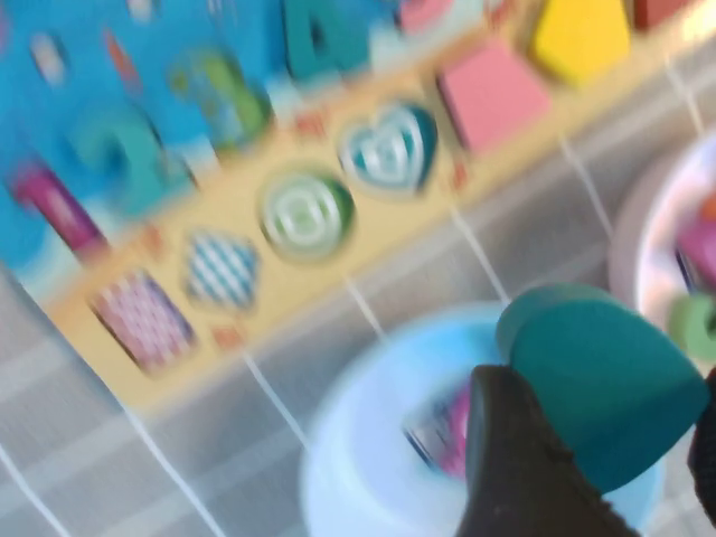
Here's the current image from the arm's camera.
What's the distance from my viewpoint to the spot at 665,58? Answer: Maybe 24.7 centimeters.
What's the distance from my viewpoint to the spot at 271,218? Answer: Maybe 24.9 centimeters.
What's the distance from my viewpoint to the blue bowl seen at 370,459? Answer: Maybe 26.5 centimeters.
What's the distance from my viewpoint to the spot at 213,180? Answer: Maybe 24.5 centimeters.
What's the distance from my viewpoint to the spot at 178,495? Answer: Maybe 27.0 centimeters.
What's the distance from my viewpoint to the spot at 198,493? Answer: Maybe 27.1 centimeters.
